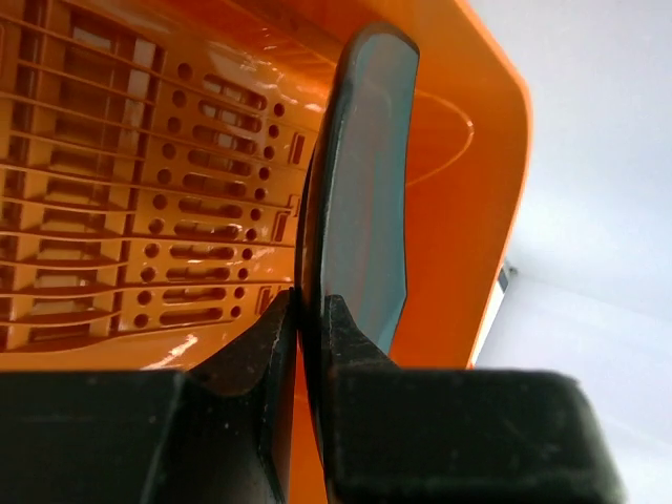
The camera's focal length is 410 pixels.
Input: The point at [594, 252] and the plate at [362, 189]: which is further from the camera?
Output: The point at [594, 252] is farther.
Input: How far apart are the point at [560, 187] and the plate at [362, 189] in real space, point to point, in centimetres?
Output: Just about 56.6cm.
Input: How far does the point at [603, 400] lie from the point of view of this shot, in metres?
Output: 0.874m.
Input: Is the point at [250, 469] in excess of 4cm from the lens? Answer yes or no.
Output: Yes.
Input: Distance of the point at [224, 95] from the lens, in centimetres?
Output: About 27.8cm.
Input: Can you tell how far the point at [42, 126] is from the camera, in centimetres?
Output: 19.8cm.
